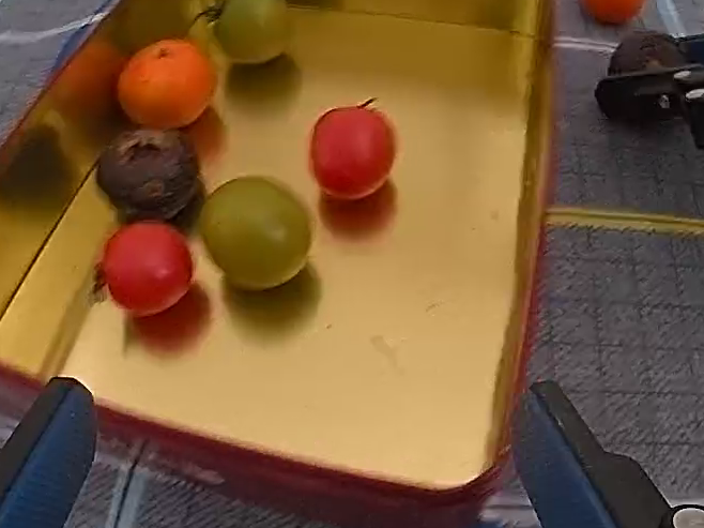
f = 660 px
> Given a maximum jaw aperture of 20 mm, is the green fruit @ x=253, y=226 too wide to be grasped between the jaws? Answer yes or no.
yes
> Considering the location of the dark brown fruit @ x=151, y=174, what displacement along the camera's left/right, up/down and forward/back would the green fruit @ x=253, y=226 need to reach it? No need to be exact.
39 mm left, 18 mm up, 32 mm forward
